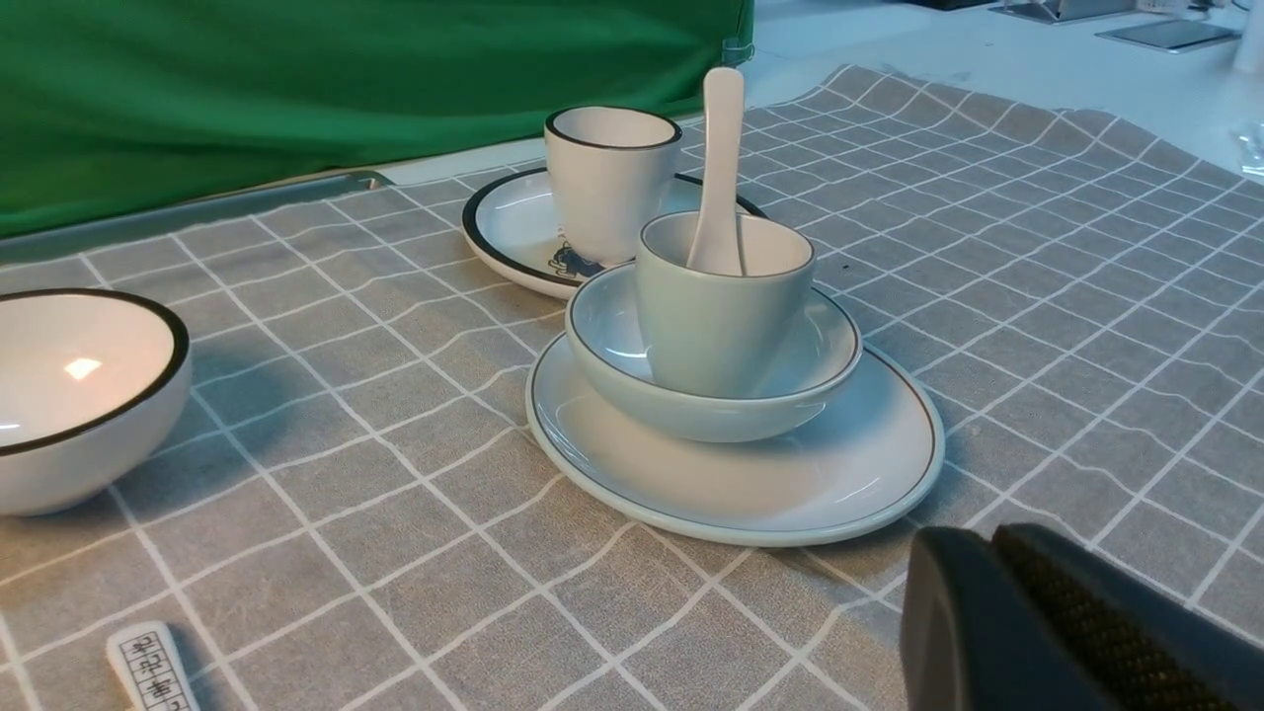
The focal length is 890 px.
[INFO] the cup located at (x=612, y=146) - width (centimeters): 6.6
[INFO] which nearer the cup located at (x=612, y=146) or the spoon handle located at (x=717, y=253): spoon handle
